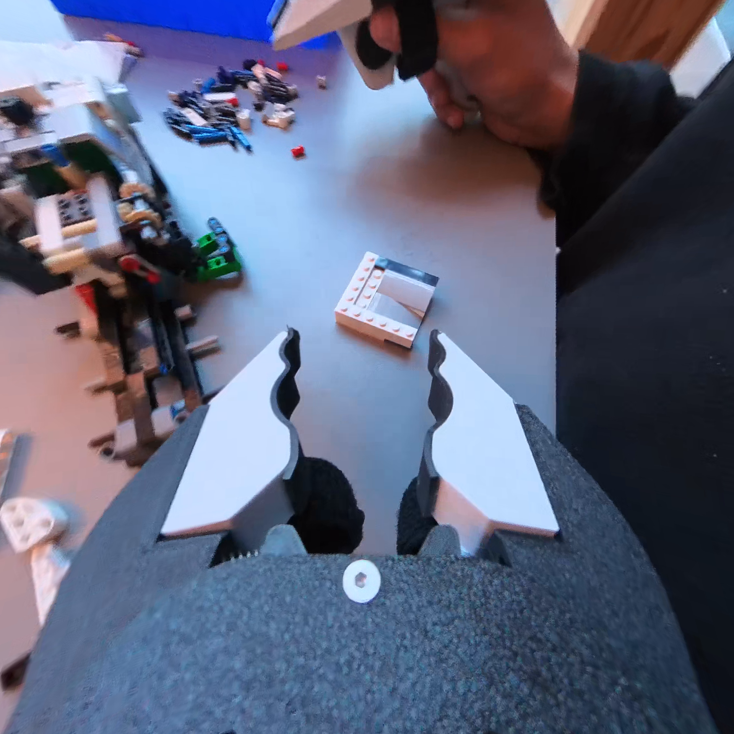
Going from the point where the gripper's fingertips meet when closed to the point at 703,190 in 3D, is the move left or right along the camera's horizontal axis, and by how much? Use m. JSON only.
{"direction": "right", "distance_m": 0.164}

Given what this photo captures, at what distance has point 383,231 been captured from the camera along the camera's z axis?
0.714 feet

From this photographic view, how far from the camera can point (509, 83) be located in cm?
21.2

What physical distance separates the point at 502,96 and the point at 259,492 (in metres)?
0.29

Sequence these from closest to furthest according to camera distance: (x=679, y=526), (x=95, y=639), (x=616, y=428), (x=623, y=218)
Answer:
(x=95, y=639), (x=679, y=526), (x=616, y=428), (x=623, y=218)

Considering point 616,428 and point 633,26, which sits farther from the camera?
point 633,26

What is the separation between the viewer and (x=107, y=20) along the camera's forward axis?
0.989 ft

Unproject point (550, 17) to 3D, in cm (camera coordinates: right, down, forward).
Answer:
(11.7, -22.2, 19.6)

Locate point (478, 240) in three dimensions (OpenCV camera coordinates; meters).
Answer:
(0.079, -0.090, 0.219)

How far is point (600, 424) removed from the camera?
0.508ft

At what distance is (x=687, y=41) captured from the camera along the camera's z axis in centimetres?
48.4

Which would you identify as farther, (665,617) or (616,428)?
(616,428)

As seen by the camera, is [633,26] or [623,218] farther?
[633,26]

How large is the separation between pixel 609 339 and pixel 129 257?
25.0 cm

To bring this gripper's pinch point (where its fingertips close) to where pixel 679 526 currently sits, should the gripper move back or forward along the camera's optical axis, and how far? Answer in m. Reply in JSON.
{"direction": "back", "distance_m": 0.035}

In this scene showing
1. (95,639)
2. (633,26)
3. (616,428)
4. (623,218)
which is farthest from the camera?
(633,26)

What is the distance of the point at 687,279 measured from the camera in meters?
0.14

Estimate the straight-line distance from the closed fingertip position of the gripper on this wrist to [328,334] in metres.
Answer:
0.04

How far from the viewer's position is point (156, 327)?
17.1cm

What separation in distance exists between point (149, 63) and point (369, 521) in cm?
42.1

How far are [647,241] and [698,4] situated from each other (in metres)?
0.63

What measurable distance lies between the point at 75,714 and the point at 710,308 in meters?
0.21

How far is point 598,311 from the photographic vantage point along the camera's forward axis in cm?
17.9

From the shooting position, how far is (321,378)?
0.17m

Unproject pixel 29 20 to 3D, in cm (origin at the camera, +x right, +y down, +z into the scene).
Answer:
(-32.3, -33.2, 29.5)

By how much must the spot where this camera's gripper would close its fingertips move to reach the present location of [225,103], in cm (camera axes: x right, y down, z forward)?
(-11.9, -20.7, 10.6)

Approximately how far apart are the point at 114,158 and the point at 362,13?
0.16 m
